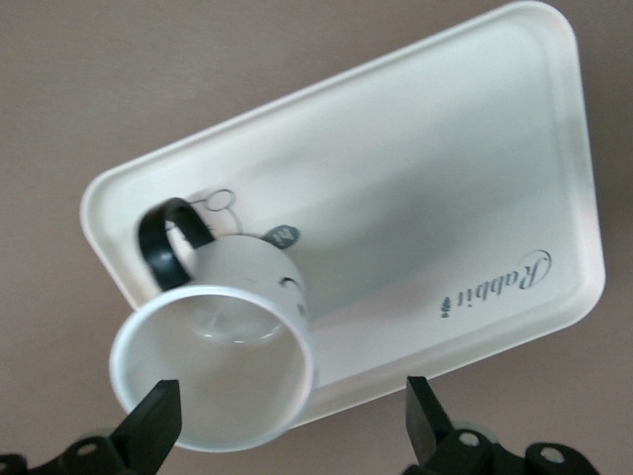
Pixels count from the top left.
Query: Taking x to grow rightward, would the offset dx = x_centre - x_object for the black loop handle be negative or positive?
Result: positive
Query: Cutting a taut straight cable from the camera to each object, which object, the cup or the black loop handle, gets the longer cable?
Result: the cup
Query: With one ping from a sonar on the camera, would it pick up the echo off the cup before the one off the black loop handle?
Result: no
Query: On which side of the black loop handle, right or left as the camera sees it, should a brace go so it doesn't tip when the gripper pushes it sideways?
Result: left
